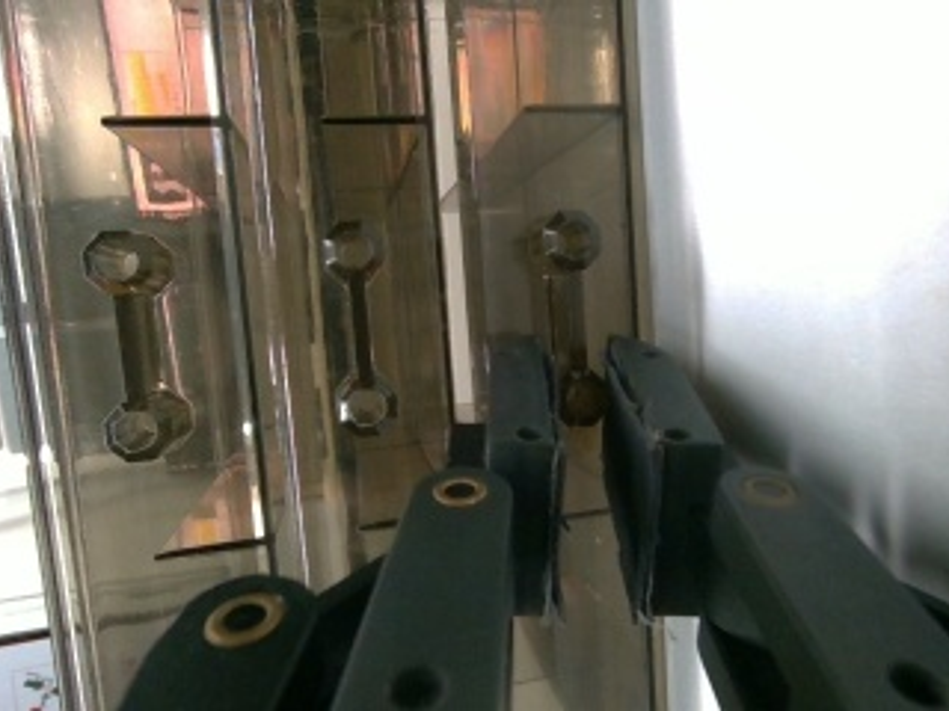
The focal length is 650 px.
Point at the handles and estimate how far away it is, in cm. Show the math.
Pixel: (134, 339)
Edge pixels: (124, 232), (154, 458)
Size in pixels = sqrt((154 - 124)^2 + (458 - 232)^2) = 228 px
Real size: about 3.0 cm
Distance from the camera = focal length * real size / size in pixels = 650 * 3.0 / 228 = 8.6 cm
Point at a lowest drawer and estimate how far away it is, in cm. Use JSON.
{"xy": [561, 315], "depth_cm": 9.9}
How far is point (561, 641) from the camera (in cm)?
10.5
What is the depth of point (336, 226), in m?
0.091
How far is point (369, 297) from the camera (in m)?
0.093
